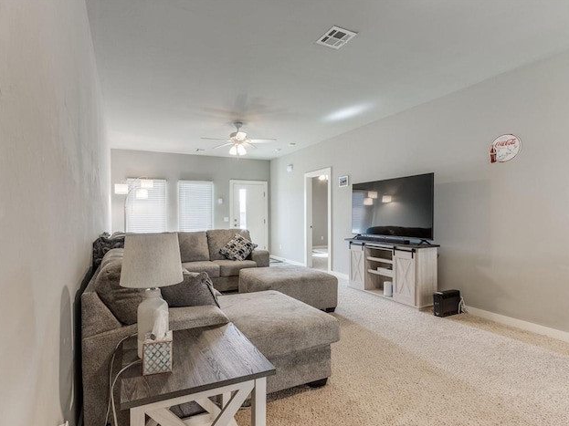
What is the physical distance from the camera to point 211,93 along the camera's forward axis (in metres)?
4.00

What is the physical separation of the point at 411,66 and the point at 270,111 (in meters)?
2.09

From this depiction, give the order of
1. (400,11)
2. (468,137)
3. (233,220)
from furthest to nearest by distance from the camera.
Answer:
(233,220)
(468,137)
(400,11)

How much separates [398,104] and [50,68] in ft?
13.5

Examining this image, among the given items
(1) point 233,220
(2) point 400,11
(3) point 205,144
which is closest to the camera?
(2) point 400,11

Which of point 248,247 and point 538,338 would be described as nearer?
point 538,338

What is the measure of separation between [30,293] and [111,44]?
268cm

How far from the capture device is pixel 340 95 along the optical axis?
406 cm

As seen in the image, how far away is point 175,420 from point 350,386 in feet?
4.45

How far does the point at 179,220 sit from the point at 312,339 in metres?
6.25

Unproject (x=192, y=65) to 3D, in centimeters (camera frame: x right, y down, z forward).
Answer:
(-93, -150, 324)

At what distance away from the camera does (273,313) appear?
2.33 metres

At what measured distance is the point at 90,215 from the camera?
109 inches

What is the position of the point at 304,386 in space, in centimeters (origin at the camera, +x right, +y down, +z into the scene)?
(14, 120, 221)

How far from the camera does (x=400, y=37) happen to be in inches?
108

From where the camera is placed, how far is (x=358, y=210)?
515 cm

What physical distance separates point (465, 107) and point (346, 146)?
2.26m

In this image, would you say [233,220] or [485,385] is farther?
[233,220]

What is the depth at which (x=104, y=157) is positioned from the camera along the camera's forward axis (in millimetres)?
4593

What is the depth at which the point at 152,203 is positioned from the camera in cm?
746

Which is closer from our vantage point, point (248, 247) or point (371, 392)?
point (371, 392)

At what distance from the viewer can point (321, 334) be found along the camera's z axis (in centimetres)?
217

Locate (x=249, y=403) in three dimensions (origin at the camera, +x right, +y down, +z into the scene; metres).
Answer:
(-0.21, 1.18, 1.97)
